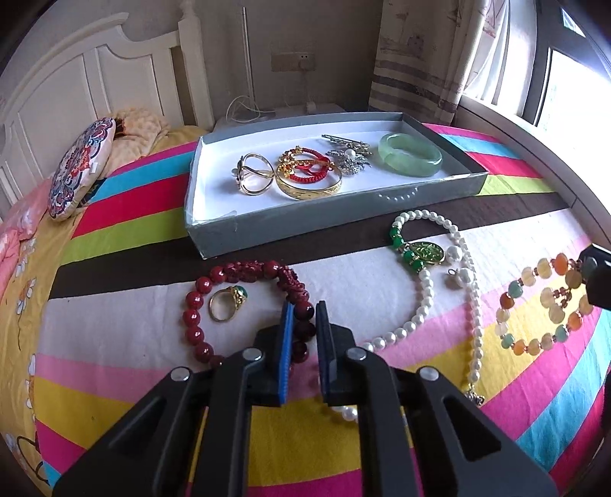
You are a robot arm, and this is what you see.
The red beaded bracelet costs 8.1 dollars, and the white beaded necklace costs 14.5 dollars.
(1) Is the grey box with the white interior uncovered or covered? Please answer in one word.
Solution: Uncovered
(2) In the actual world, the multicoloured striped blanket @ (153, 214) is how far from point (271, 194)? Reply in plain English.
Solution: I get 12.3 centimeters.
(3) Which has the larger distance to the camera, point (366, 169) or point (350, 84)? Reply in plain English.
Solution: Point (350, 84), by depth.
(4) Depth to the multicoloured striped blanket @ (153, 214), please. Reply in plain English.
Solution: Around 19.9 centimeters.
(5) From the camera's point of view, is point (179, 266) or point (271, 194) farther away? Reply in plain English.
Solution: Point (271, 194) lies farther out.
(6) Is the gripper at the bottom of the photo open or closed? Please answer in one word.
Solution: Open
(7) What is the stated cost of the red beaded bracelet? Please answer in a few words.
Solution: 8.1 dollars
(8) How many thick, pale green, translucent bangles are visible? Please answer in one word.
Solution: One
